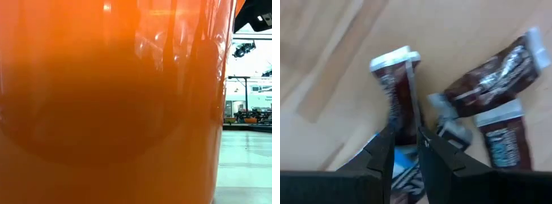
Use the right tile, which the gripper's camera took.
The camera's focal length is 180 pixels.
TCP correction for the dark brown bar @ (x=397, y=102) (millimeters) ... left: 6; up: 20
